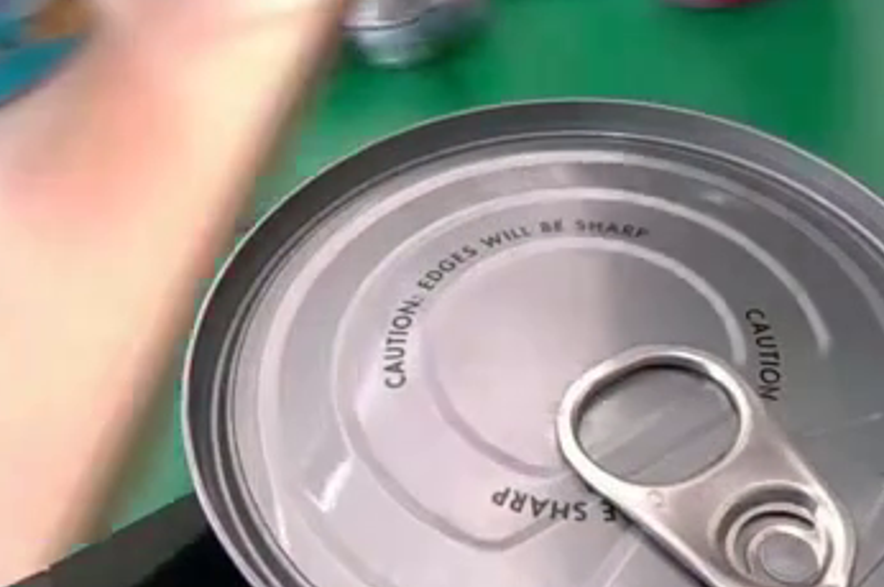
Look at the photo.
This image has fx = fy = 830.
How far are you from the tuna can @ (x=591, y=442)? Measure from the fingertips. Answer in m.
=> ~0.032 m
